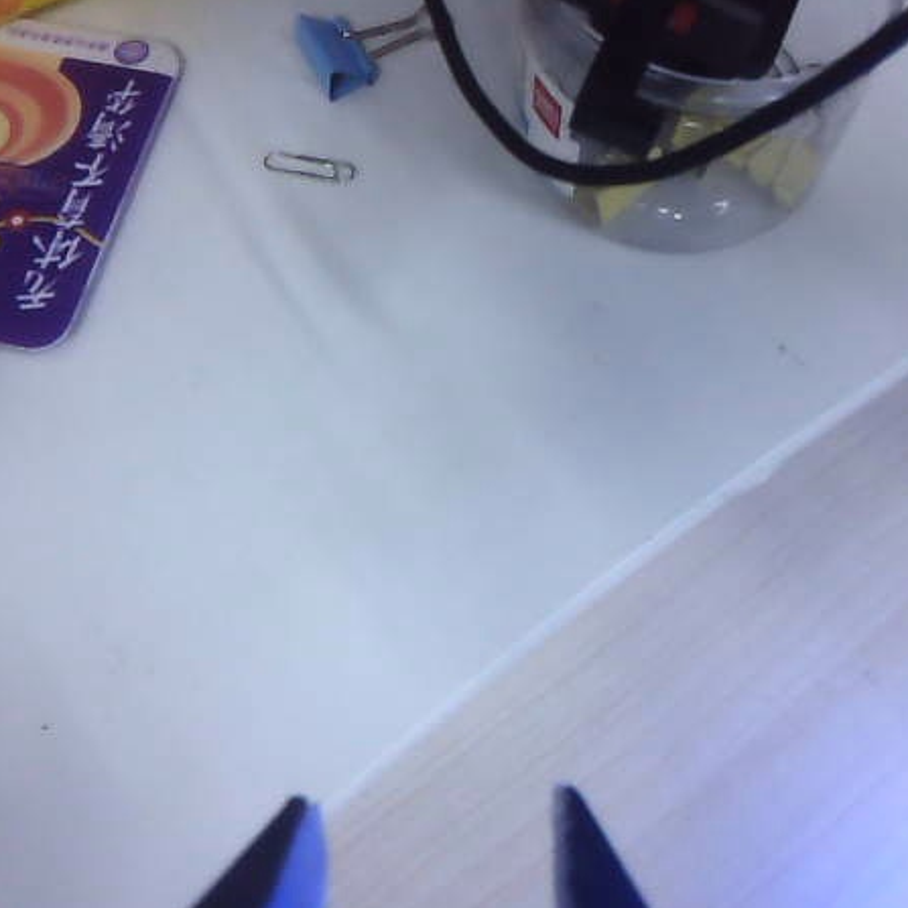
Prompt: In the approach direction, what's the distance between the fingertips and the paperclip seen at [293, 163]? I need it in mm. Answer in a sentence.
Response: The approach-axis offset between the TCP and the paperclip seen at [293, 163] is 224mm.

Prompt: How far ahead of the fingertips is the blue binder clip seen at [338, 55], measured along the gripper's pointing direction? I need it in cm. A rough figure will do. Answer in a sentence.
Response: Depth-wise, along the approach, the blue binder clip seen at [338, 55] lies in front of the fingers by 25cm.

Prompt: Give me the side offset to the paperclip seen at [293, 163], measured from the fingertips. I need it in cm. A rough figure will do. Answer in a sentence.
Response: The left/right gap between the gripper fingers and the paperclip seen at [293, 163] measures 6cm to the left.

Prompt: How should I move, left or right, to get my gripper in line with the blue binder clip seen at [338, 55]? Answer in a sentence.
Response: The lateral correction needed for the blue binder clip seen at [338, 55] is to the left.

